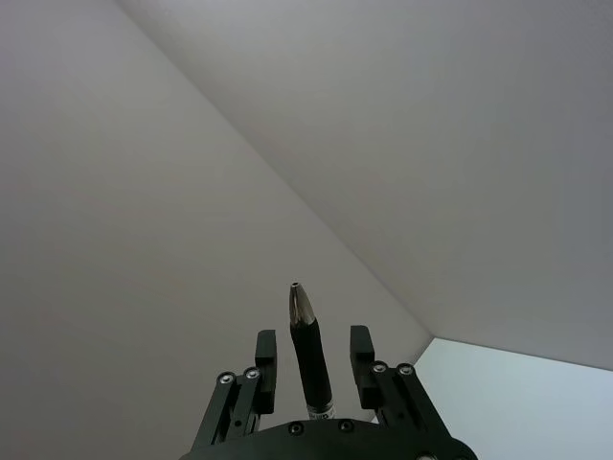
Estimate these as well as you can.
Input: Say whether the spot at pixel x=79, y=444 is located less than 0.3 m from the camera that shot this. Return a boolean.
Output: False
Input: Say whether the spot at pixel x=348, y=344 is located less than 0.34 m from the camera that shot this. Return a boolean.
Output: False
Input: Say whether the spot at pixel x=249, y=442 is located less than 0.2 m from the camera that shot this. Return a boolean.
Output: True
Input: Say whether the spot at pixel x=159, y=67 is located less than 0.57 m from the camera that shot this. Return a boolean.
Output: False
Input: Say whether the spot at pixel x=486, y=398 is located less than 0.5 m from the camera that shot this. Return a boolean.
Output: False
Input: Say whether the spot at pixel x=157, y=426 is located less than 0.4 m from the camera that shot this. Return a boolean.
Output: False
